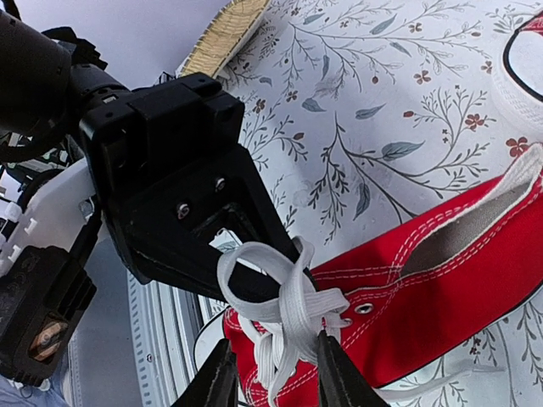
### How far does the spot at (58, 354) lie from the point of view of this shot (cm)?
8.5 cm

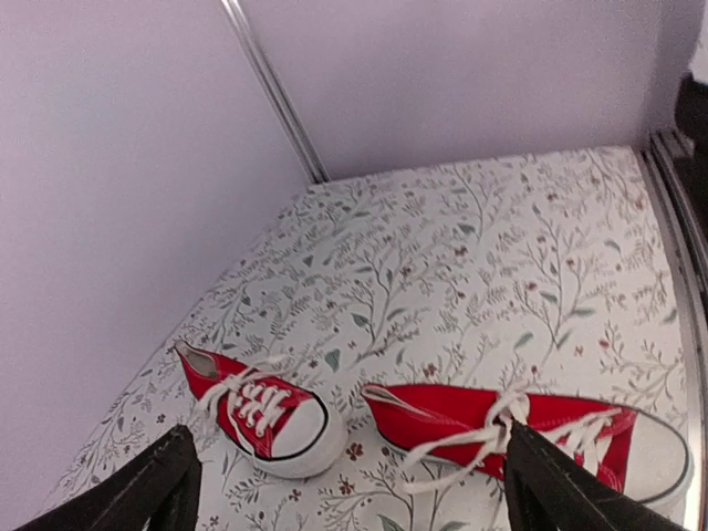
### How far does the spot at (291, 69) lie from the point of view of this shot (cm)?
74.5 cm

